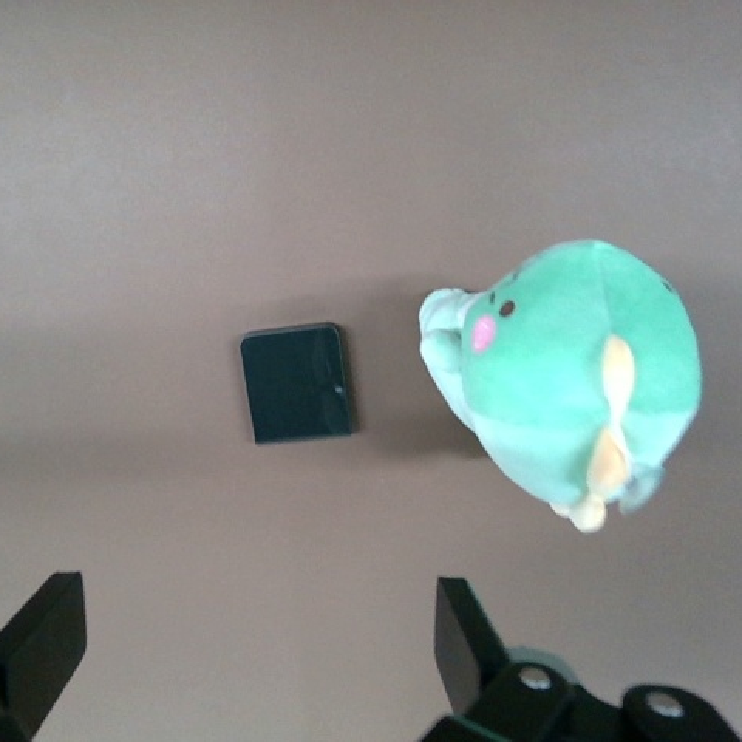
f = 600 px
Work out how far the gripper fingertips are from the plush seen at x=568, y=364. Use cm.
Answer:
16.1 centimetres.
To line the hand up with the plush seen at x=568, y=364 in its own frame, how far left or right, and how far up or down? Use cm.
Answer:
Right 12.1 centimetres / up 5.3 centimetres.
